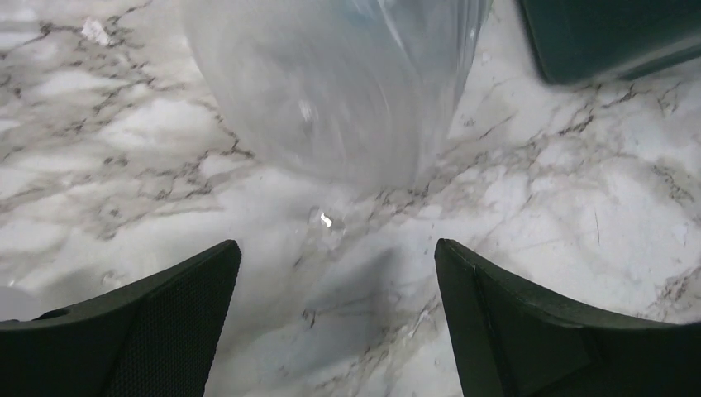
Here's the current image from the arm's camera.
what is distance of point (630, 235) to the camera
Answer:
around 21.8 centimetres
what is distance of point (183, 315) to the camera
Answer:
around 9.9 centimetres
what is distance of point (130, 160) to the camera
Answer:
around 14.7 centimetres
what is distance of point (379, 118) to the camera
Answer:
around 18.0 centimetres
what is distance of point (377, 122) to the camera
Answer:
around 17.9 centimetres
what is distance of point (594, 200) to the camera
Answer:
around 21.3 centimetres
